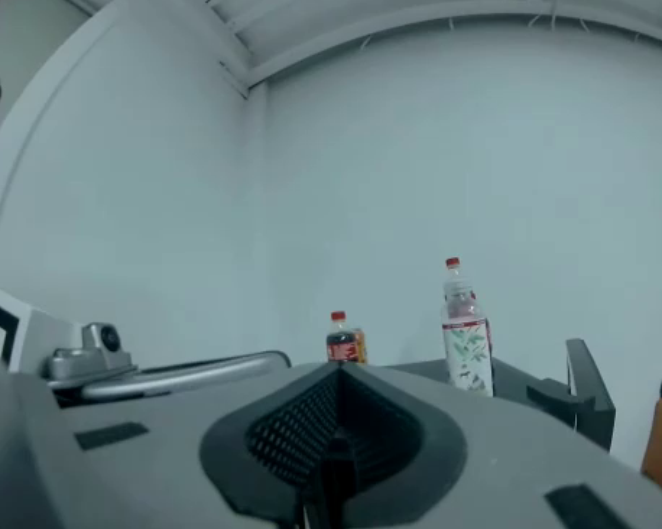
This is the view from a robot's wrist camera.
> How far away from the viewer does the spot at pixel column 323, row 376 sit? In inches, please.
3.8
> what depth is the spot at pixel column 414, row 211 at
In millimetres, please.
809
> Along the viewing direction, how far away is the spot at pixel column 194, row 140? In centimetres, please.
85.4
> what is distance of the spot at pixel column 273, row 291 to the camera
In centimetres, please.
99.4
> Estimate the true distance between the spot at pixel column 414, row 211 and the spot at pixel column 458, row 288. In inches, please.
23.7
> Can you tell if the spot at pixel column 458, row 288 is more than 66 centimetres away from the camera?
no
